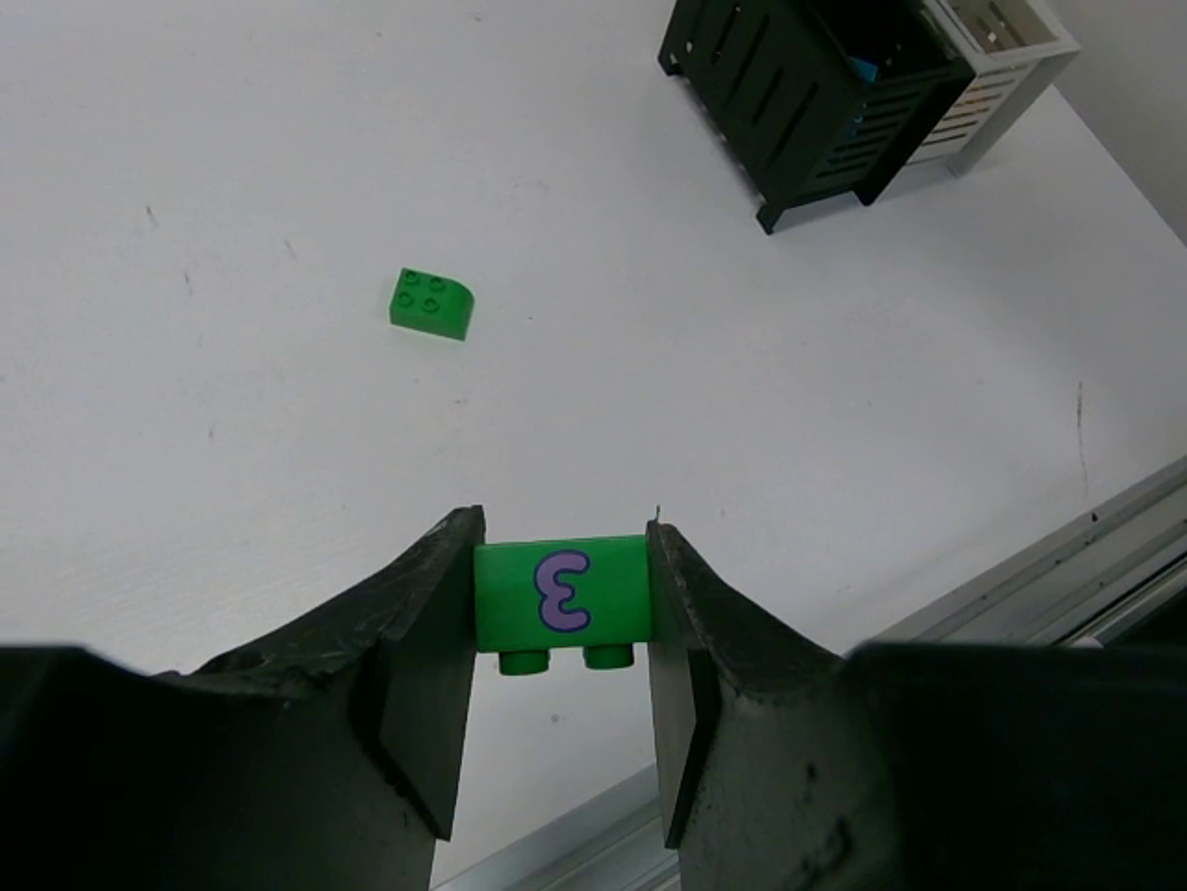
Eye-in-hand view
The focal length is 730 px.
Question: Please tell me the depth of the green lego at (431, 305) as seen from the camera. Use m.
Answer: 0.451 meters

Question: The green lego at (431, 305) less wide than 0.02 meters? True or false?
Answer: false

